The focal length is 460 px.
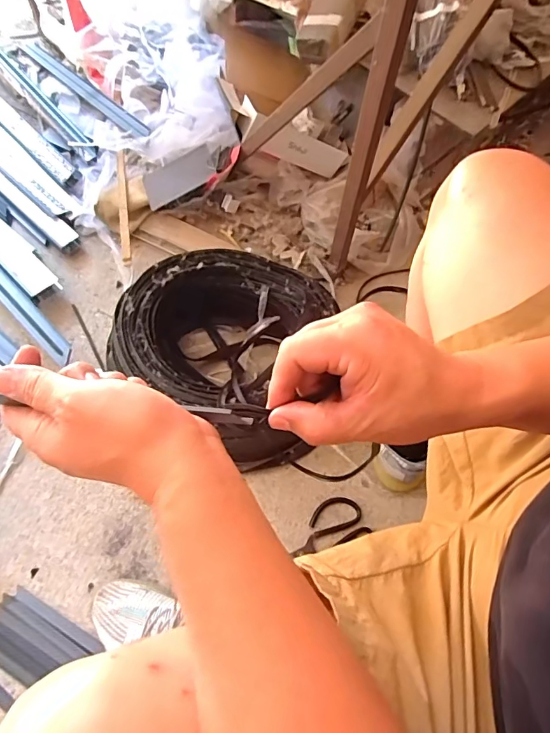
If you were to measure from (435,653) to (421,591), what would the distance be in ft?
0.167

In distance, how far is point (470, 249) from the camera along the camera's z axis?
46.5 cm

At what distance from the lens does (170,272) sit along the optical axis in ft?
2.731

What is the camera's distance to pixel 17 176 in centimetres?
106.1

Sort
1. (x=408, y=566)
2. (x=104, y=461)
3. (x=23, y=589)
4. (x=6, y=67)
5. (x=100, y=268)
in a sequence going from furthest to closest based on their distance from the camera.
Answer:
(x=6, y=67), (x=100, y=268), (x=23, y=589), (x=408, y=566), (x=104, y=461)

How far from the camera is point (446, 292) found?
489 millimetres

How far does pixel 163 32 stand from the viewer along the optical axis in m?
1.228

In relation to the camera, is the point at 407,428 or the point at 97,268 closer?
the point at 407,428

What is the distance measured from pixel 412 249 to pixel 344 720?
95.2 centimetres

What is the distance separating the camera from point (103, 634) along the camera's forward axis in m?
0.679

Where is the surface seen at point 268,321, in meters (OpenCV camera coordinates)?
(-0.013, -0.087, 0.885)

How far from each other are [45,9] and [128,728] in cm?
186.6

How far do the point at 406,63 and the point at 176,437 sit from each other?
1018mm

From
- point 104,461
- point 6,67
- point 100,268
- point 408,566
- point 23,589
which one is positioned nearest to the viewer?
point 104,461

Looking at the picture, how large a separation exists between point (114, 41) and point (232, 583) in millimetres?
1357

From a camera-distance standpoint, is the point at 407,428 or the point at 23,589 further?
the point at 23,589

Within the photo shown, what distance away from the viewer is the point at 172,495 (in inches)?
10.36

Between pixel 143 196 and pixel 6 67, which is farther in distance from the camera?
pixel 6 67

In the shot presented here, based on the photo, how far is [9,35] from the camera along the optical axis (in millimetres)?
1393

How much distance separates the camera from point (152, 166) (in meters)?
1.068

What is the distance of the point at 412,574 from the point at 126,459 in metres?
0.286

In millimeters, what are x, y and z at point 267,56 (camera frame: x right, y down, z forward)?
(-21, -812, 1194)

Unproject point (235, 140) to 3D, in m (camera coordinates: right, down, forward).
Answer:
(-0.086, -0.497, 1.006)
